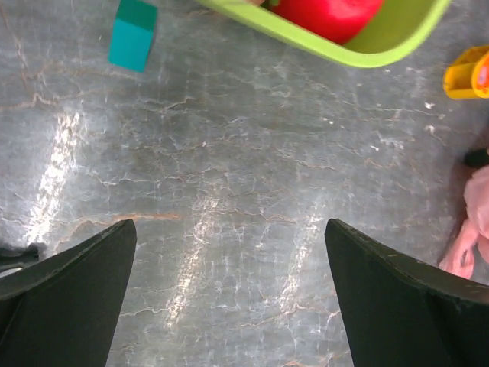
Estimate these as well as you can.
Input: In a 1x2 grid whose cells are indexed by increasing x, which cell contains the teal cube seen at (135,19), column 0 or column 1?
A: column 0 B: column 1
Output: A
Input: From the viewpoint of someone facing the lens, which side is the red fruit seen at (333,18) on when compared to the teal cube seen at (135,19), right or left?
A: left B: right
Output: A
